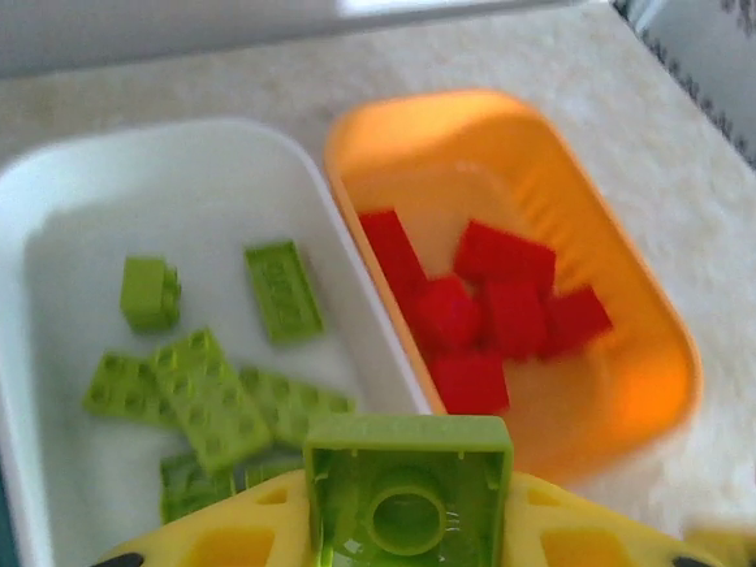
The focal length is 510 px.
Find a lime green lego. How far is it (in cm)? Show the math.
Position in the image: (407, 490)
Edge pixels: (311, 518), (501, 518)
Span in the image = 501 − 311 = 190 px
Physical span ≈ 2.8 cm
Depth = focal length × physical span ÷ span in the image = 510 × 2.8 ÷ 190 = 7.5 cm
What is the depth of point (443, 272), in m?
0.344
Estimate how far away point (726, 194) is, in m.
0.456
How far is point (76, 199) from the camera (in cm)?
26.9
